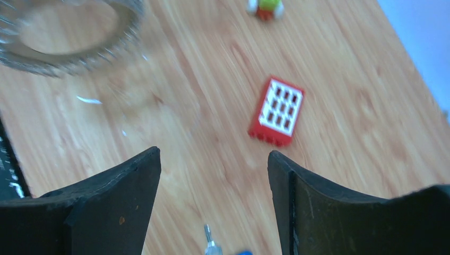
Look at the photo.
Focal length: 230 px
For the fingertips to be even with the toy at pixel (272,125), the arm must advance 14.2 cm.
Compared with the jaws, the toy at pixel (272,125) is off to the right.
